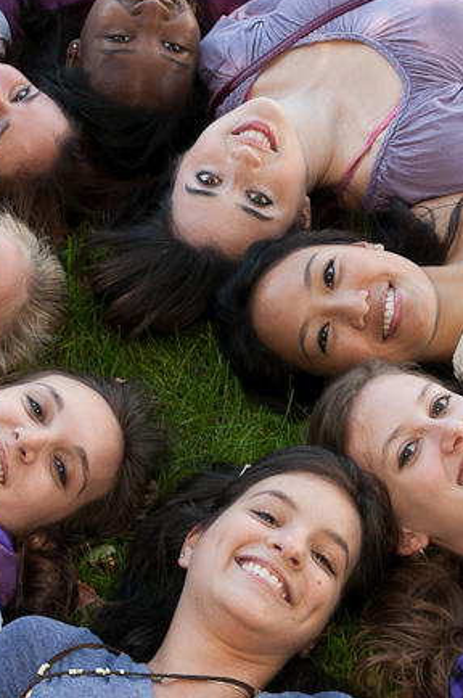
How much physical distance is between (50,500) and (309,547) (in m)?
1.06

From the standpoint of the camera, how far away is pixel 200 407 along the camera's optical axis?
16.4ft

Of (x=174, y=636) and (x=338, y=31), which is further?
(x=338, y=31)

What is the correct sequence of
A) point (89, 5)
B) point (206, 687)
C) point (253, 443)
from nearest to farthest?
point (206, 687) < point (253, 443) < point (89, 5)

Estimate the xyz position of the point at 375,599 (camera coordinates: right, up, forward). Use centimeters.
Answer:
(53, -92, 419)

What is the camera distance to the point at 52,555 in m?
4.33

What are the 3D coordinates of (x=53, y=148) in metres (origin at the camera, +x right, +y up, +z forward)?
(-0.83, 0.94, 5.31)

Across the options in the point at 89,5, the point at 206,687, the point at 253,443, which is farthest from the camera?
the point at 89,5

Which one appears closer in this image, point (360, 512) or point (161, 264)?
point (360, 512)

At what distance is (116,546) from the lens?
455cm

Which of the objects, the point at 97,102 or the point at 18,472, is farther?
the point at 97,102

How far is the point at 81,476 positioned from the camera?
416 cm

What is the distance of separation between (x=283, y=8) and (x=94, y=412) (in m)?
2.48

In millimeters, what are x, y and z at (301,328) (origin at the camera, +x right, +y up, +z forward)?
(285, 81, 4674)

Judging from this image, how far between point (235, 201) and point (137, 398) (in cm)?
100

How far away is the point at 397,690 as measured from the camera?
4.01 m

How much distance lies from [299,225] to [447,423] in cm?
150

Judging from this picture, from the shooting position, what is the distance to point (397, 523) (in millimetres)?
4106

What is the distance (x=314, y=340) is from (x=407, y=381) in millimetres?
563

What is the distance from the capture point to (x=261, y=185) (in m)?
4.99

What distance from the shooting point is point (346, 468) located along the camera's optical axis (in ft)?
13.0

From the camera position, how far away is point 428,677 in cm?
388

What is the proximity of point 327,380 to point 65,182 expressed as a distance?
1622 millimetres
